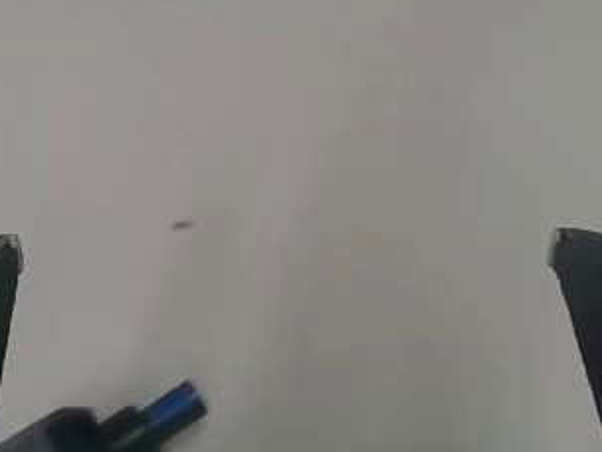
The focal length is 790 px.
Query: Give the depth of the surface at [599, 262] relative to the camera. Report lengths in millimeters. No need to be exact.
Result: 97 millimetres, roughly.
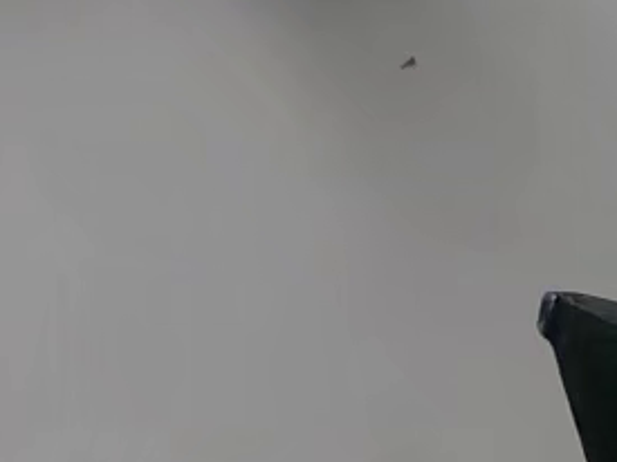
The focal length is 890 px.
Query: Give the depth of the surface at [185, 16] relative to the camera. Report lengths in millimeters. No need to be exact.
Result: 327 millimetres, roughly.
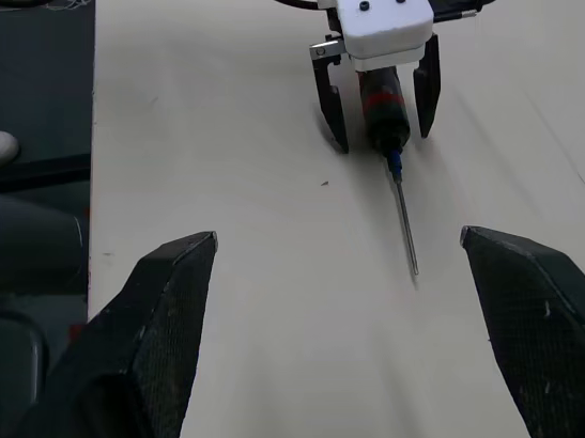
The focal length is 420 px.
Query: Give the depth of the surface at [196, 73] relative to the camera. Report lengths in millimeters. No need to be exact.
Result: 365 millimetres, roughly.
